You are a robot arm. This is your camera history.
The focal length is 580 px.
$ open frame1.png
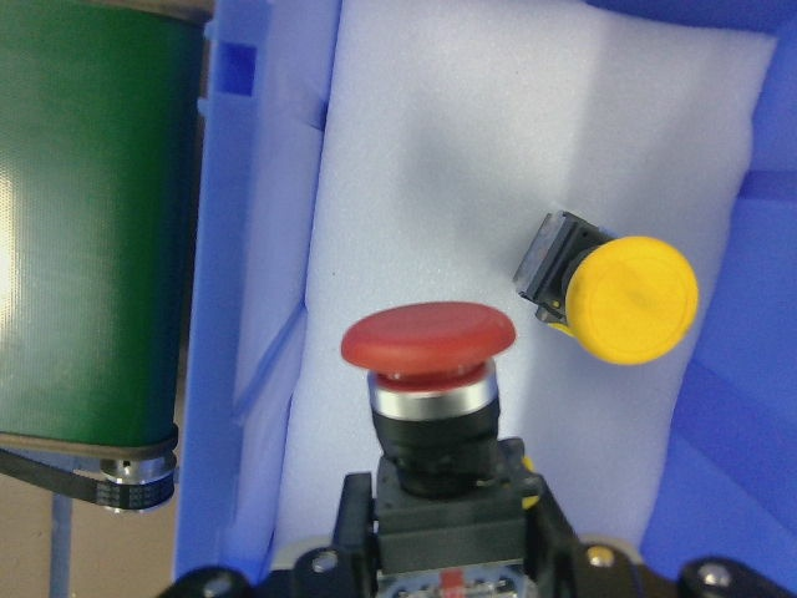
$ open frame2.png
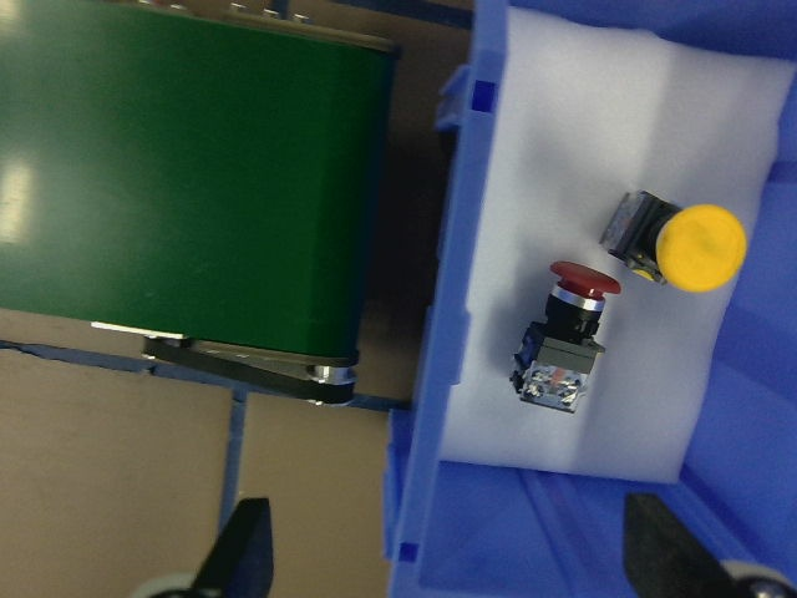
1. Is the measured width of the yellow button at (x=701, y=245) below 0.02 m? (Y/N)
N
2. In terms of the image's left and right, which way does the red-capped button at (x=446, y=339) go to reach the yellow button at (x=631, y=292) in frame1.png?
right
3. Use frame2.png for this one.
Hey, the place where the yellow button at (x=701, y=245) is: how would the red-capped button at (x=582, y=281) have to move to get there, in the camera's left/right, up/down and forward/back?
right by 0.040 m, up by 0.014 m, back by 0.038 m
